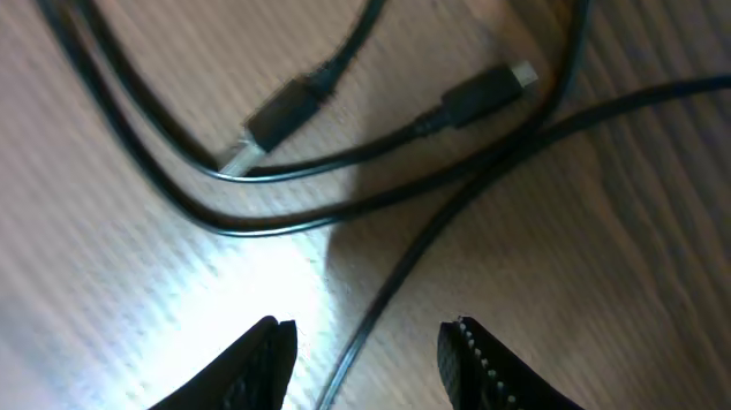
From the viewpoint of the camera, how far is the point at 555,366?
127mm

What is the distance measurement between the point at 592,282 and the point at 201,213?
0.433 feet

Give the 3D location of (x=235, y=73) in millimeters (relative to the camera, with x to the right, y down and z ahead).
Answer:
(-41, -42, 119)

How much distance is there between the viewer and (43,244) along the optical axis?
0.424ft

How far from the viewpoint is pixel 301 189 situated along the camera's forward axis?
0.402 ft

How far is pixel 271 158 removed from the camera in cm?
12.2

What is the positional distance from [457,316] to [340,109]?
0.257ft

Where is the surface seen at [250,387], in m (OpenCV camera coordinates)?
(-0.019, 0.030, 0.061)

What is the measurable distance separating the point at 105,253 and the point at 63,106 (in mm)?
50

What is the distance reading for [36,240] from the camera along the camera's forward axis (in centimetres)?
12.9

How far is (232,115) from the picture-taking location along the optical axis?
0.120 meters

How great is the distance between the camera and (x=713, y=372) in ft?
0.410

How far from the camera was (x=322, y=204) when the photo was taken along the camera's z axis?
0.123 m

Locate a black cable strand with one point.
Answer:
(393, 275)

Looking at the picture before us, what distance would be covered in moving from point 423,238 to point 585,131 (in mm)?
61
